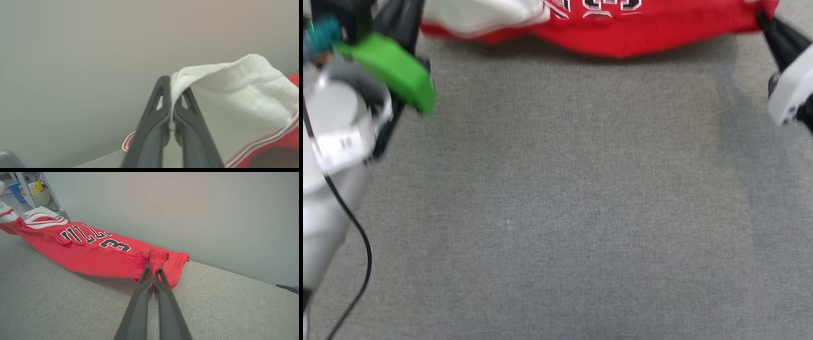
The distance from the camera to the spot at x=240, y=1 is 43.0 centimeters.
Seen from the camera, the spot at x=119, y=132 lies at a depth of 56.2 centimeters.
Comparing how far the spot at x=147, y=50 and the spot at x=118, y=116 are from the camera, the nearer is the spot at x=147, y=50.
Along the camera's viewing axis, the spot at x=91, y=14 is 38.5 centimeters out.
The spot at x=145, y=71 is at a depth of 47.6 centimeters.
